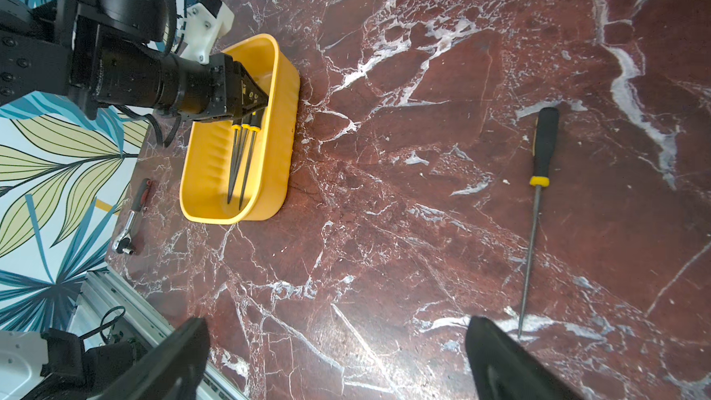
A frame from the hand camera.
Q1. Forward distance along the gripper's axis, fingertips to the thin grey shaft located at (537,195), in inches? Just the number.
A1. 5.3

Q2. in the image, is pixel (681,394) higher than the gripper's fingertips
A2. no

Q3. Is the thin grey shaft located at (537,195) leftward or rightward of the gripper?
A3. right

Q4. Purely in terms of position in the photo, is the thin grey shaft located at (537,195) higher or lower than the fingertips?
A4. higher

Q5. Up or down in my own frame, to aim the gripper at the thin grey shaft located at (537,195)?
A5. down

